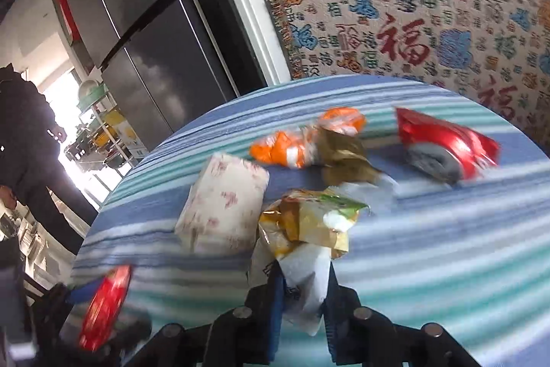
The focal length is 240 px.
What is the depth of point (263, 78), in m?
0.534
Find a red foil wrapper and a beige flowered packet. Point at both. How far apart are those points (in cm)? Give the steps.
Red foil wrapper: pixel (447, 144), depth ≈ 13.2 cm
Beige flowered packet: pixel (223, 203), depth ≈ 16.9 cm
Gap in the image plane ≈ 16.1 cm
Depth gap = 16.9 − 13.2 = 3.7 cm
Total distance = √(gap in the image plane² + depth gap²) = √(16.1² + 3.7²) = 16.5 cm
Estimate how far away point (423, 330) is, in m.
0.064
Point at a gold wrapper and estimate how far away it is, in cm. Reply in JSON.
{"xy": [344, 159], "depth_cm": 17.4}
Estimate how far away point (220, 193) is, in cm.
17.3
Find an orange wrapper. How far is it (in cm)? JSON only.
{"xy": [290, 149], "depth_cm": 19.8}
